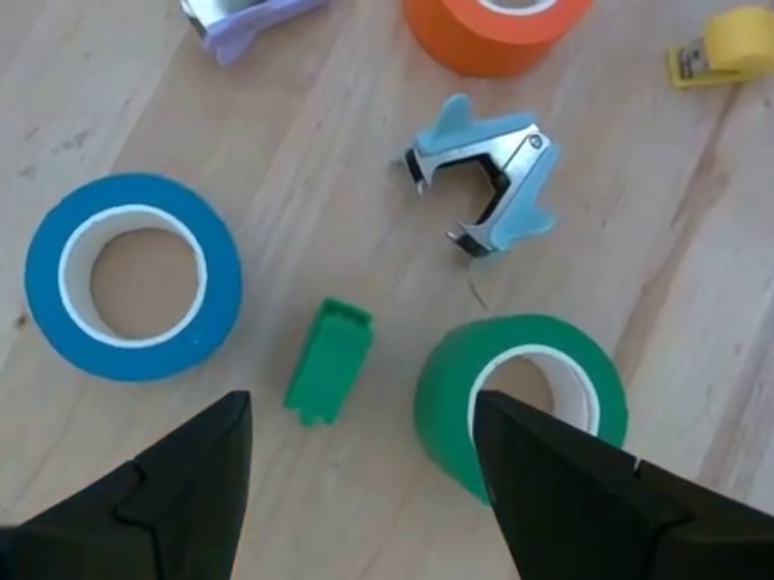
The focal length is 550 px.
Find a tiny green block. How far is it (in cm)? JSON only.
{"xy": [328, 360], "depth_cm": 16.9}
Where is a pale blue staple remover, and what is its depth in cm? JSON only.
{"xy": [486, 168], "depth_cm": 18.6}
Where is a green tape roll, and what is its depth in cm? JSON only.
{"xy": [449, 396], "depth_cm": 17.0}
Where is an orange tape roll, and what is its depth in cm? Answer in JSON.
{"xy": [495, 26], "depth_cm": 17.7}
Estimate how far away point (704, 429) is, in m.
0.200
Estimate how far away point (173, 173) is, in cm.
18.8
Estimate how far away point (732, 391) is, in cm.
20.2
